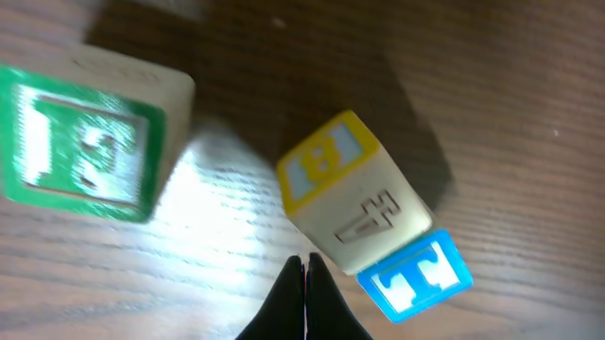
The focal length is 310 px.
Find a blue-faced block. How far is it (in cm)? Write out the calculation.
Location: (415, 274)
Opposite edges: (375, 302), (460, 254)
Size in the image = √((460 - 375)² + (302 - 254)²) = 98 px
Physical size ≈ 3.0 cm
Distance from the camera = focal length · physical size / size in the image = 310 · 3.0 / 98 = 9.5 cm
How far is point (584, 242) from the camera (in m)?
0.143
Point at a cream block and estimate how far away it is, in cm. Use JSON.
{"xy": [372, 217], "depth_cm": 8.2}
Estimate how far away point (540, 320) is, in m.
0.170
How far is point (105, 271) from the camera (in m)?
0.117
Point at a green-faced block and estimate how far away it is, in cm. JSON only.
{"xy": [81, 142], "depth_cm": 6.1}
